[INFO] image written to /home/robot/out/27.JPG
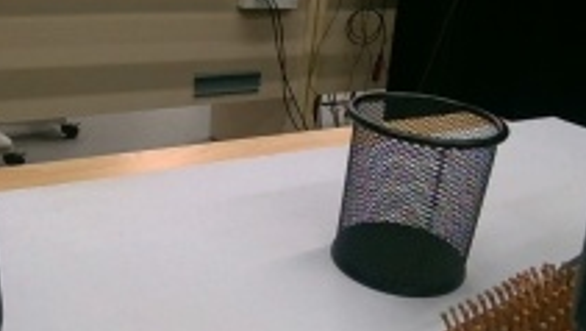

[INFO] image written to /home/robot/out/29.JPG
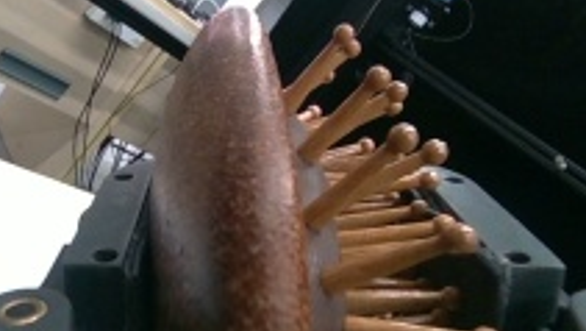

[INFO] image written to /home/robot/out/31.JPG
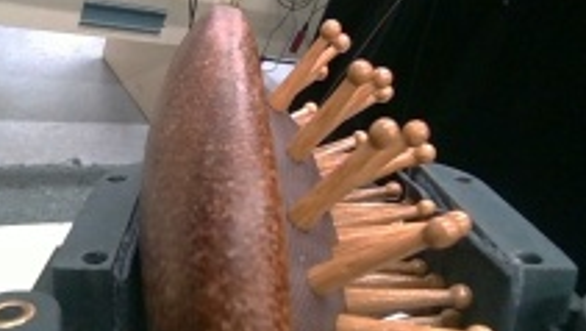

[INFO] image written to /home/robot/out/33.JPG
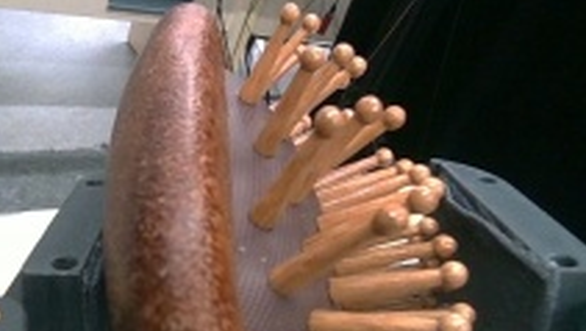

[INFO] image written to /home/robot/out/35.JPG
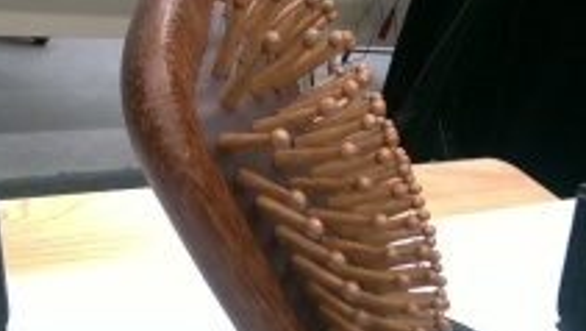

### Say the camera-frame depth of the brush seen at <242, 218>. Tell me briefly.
Depth: 0.101 m.

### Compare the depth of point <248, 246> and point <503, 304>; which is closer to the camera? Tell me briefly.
Point <248, 246> is closest.

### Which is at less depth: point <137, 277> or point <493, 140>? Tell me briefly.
Should be point <137, 277>.

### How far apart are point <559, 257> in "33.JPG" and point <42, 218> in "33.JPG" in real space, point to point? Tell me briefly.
Just about 0.348 m.

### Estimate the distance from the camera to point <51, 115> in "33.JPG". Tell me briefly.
1.540 m from the camera.

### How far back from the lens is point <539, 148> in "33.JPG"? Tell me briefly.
I'd say 1.411 m.

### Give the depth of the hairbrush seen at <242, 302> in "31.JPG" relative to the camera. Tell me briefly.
0.067 m from the camera.

